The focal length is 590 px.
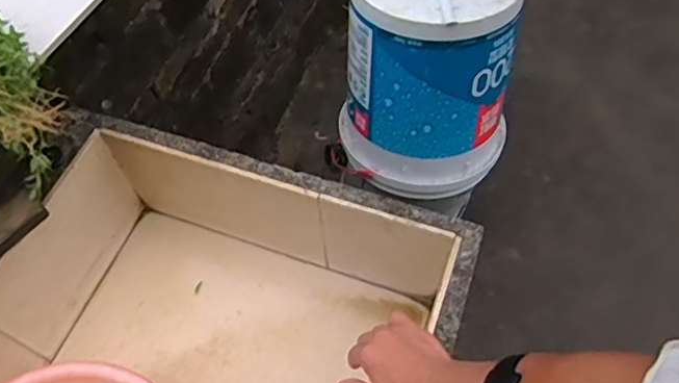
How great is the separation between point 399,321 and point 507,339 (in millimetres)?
782

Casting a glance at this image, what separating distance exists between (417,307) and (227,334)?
0.28 m

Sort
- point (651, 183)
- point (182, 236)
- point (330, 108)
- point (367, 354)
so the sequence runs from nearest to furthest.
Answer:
1. point (367, 354)
2. point (182, 236)
3. point (651, 183)
4. point (330, 108)

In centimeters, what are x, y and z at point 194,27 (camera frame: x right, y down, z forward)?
(-27.8, -31.5, 111.3)

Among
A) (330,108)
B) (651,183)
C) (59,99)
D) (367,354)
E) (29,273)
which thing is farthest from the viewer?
(330,108)

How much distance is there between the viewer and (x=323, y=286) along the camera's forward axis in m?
0.87

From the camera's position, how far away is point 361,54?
0.93m

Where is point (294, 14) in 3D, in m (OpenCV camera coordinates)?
(-0.124, -0.488, 1.597)

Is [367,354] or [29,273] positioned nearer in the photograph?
[367,354]

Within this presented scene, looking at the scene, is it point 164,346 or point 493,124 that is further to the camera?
point 493,124

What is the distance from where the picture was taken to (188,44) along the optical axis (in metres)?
1.11

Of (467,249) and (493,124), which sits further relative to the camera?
(493,124)

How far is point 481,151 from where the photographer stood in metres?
1.03

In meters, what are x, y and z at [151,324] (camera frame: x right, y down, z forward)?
(-0.277, 0.194, 0.860)

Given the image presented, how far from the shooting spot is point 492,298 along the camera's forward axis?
136.6cm

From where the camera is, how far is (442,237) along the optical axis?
696 millimetres

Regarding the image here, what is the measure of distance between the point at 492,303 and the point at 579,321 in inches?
7.81

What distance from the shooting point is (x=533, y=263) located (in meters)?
1.42

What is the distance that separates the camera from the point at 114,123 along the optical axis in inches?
31.58

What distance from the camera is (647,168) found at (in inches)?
59.76

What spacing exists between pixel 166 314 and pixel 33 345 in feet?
0.58

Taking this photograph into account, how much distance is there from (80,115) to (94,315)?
296mm

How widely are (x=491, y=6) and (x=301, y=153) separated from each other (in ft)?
2.84
